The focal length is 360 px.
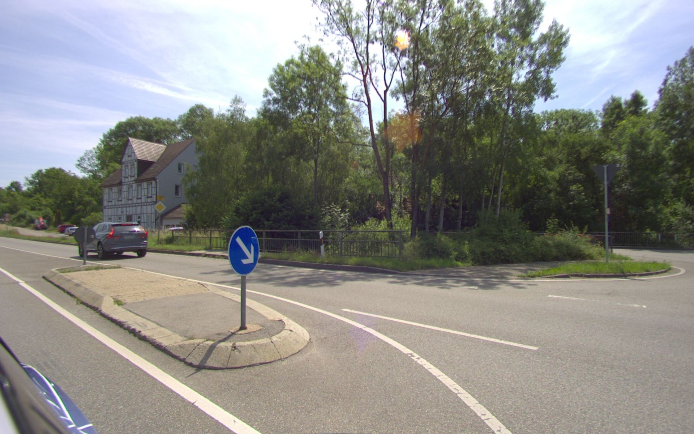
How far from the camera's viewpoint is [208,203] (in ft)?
103

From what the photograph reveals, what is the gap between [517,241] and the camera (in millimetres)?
16366

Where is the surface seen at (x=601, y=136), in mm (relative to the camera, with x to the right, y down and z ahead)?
(24441, -7260, 33890)

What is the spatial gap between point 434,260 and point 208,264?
867 centimetres

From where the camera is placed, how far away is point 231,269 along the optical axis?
1258 centimetres

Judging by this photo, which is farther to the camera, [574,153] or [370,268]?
[574,153]

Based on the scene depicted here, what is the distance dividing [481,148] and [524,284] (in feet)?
49.9

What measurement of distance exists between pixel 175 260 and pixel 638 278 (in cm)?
1673

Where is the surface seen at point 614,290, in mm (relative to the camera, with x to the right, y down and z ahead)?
(5978, 1603, 7902)

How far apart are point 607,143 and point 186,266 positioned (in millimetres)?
35401

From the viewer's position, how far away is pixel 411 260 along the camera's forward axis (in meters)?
11.8

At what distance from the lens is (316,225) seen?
22.6 m

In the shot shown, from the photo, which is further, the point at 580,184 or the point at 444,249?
the point at 580,184

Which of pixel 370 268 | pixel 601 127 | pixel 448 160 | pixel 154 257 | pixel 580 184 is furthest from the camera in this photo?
pixel 601 127

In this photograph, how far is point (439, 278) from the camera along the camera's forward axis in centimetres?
986

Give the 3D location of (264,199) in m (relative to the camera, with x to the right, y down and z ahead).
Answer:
(-4.43, -0.92, 20.79)

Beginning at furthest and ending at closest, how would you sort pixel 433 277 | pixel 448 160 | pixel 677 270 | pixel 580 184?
pixel 580 184 → pixel 448 160 → pixel 677 270 → pixel 433 277

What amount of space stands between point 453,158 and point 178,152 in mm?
43290

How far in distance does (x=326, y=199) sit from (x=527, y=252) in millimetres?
18816

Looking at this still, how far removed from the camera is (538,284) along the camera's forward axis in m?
8.89

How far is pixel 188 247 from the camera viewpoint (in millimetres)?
19199

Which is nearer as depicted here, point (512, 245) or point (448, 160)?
point (512, 245)

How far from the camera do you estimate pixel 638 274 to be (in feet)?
34.4
